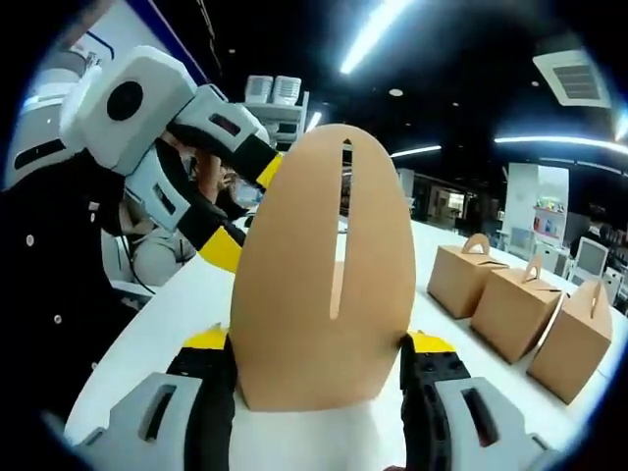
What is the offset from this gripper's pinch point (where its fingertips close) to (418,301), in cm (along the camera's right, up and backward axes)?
(14.3, -4.5, -15.6)

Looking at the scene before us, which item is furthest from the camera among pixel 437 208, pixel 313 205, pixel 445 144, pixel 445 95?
pixel 437 208

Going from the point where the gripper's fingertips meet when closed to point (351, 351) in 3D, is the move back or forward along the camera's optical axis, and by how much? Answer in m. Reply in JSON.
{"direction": "back", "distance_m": 0.035}

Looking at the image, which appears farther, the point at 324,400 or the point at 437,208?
the point at 437,208

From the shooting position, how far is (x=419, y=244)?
0.673 m

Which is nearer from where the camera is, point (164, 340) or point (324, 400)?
point (324, 400)

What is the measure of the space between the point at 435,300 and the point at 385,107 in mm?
3936

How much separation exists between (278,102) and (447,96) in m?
2.466

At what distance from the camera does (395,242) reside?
0.088 m

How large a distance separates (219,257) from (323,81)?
3555mm

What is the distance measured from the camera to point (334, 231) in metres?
0.079

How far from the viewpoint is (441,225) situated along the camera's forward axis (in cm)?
466.2

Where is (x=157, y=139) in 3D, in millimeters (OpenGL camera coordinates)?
(-112, 68, -99)

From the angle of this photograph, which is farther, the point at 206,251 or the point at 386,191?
the point at 206,251

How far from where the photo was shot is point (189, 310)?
0.203m

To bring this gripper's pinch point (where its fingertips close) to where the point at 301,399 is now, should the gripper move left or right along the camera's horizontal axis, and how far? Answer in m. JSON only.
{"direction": "left", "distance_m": 0.022}

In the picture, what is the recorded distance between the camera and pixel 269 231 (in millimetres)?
75

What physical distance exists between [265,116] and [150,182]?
2679 millimetres

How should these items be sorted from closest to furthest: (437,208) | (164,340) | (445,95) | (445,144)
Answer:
(164,340)
(445,95)
(445,144)
(437,208)

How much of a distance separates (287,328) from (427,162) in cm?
590.2

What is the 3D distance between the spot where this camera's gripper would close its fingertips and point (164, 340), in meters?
0.172

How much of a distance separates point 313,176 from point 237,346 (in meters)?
0.083

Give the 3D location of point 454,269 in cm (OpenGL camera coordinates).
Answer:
(19.7, -4.7, -25.1)

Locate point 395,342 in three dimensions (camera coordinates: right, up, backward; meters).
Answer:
(0.042, -0.057, -0.096)

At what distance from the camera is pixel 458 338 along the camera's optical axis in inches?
7.42

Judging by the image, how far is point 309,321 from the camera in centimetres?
8.4

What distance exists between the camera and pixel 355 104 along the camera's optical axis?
328.9 cm
